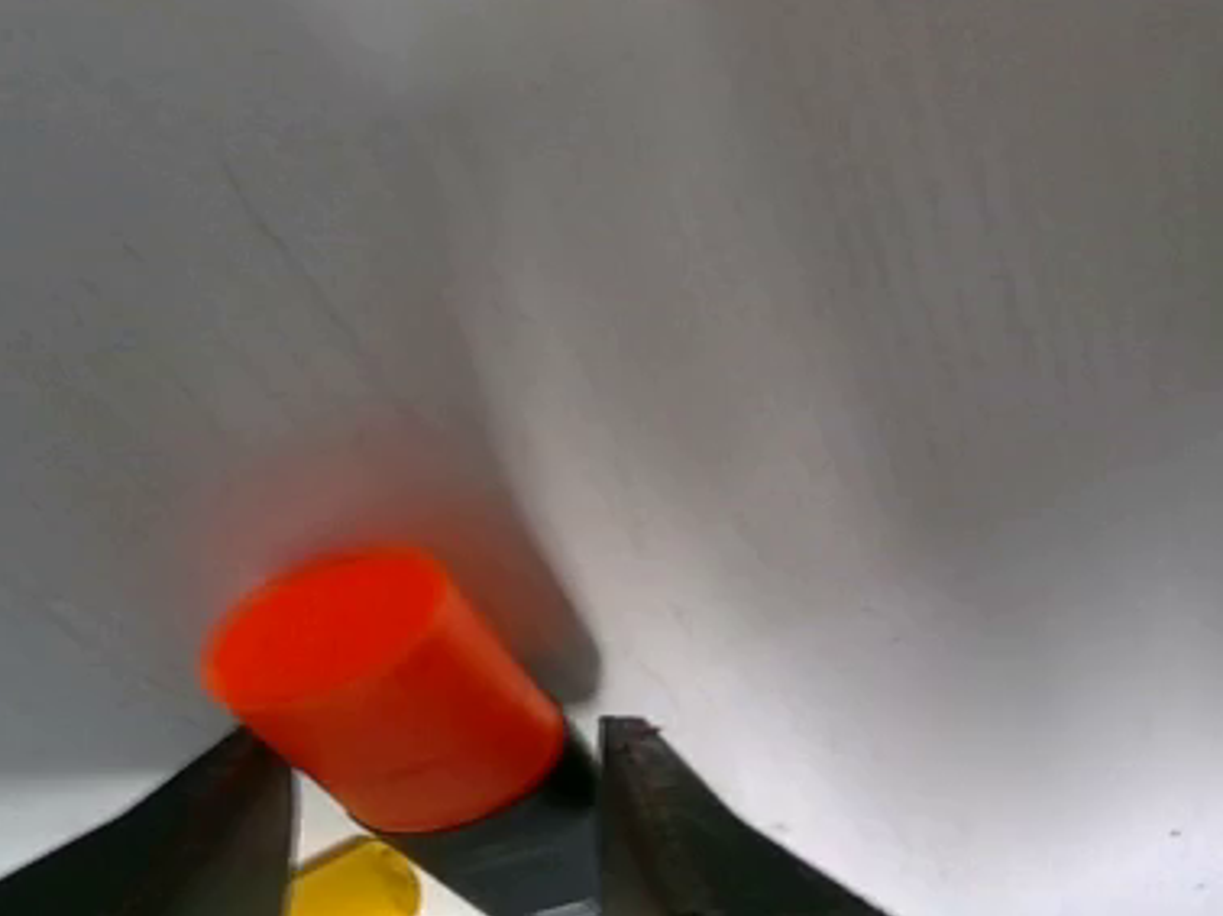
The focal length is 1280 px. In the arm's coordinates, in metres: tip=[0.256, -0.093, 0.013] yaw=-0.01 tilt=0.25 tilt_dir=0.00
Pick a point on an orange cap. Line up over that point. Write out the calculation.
Orange cap: at (363, 668)
Going straight down, the gripper lands at: (441, 740)
Offset right in the picture ≈ -0.008 m
Offset up in the picture ≈ 0.030 m
Picture right, in the arm's axes = (cos(yaw), sin(yaw)) = (cos(-0.01), sin(-0.01)) = (1.000, -0.010)
Picture up, in the arm's axes = (-sin(yaw), cos(yaw)) = (0.010, 1.000)
Move = offset right × picture right + offset up × picture up = -0.008 × (1.000, -0.010) + 0.030 × (0.010, 1.000) = (-0.008, 0.030) m
Target = tip + move = (0.256, -0.093) + (-0.008, 0.030) = (0.248, -0.063) m
Distance to move = √((-0.008)² + 0.030²) = 0.031 m
Lined up before the move (within 0.02 m)? 0.031 ≥ 0.02, so no
